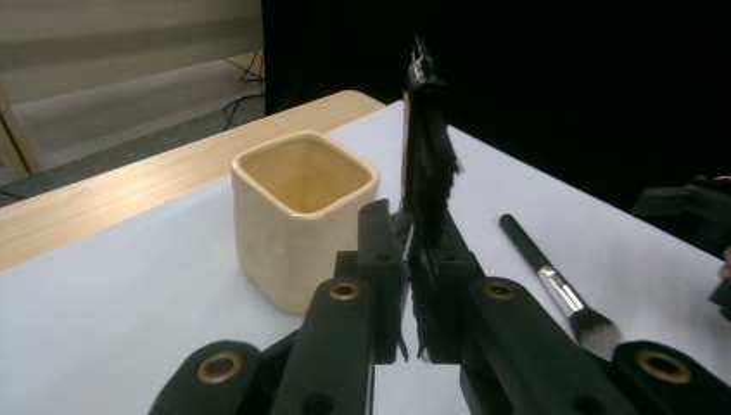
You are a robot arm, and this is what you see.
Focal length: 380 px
Judging by eye, pixel (699, 258) is 44 cm from the camera.
Of pixel (49, 44) and pixel (130, 173), the camera is farther from pixel (49, 44).
Ranking pixel (35, 70) and pixel (496, 173) by depth, the farther comes out as pixel (35, 70).
Going straight from pixel (130, 173) to pixel (699, 258) covers 66 cm.
